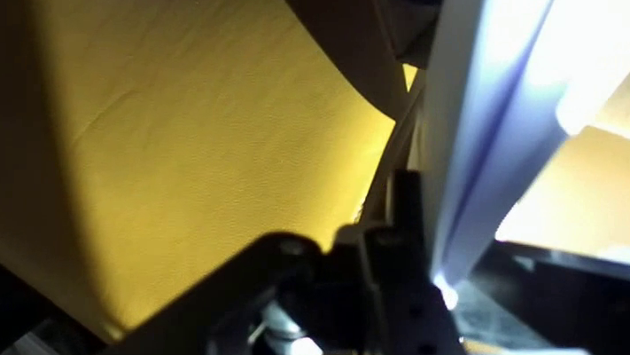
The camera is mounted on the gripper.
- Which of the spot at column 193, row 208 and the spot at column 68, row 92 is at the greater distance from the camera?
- the spot at column 68, row 92
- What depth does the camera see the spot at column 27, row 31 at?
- 563 mm
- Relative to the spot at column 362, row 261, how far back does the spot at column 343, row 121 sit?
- 293 mm
